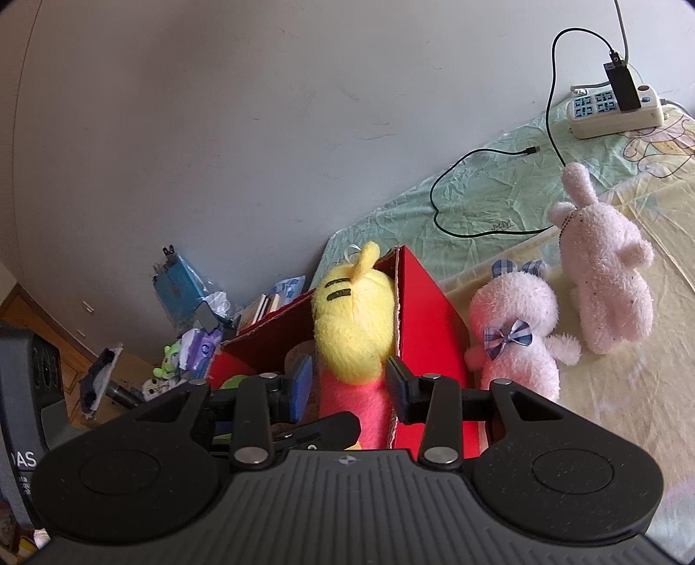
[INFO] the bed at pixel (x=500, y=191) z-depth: 428 mm.
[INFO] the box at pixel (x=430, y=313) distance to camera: 246 mm.
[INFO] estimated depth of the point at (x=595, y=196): 209 mm.
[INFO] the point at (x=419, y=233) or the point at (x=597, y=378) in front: The point at (x=597, y=378).
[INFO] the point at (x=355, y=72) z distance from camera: 504 mm.
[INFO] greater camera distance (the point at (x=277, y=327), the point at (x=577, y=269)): The point at (x=277, y=327).
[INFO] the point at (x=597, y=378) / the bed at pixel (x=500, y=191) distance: 318 mm.
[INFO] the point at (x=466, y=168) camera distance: 540 mm.
